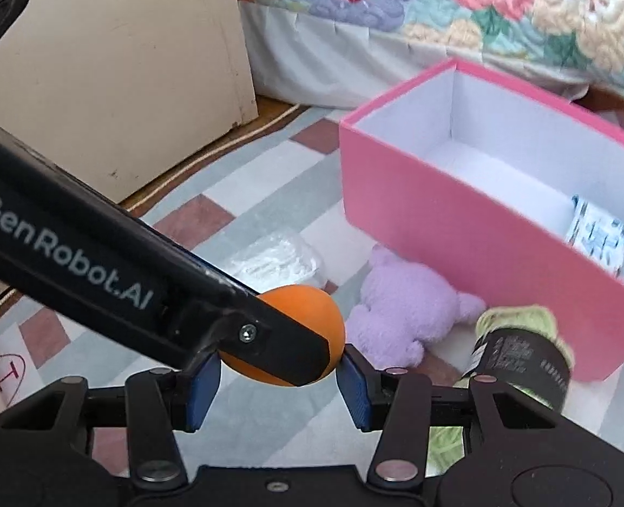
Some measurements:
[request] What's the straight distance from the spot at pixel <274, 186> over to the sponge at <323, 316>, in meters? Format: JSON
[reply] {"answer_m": 0.310}
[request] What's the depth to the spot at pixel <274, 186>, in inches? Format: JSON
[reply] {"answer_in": 17.2}
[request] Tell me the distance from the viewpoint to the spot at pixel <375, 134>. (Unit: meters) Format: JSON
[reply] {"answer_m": 0.356}
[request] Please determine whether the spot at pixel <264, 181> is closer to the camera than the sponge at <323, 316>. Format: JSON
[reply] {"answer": false}
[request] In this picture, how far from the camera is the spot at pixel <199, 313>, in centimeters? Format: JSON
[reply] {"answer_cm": 6.9}
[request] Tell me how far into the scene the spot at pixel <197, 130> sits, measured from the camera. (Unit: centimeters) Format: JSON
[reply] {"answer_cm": 47.9}
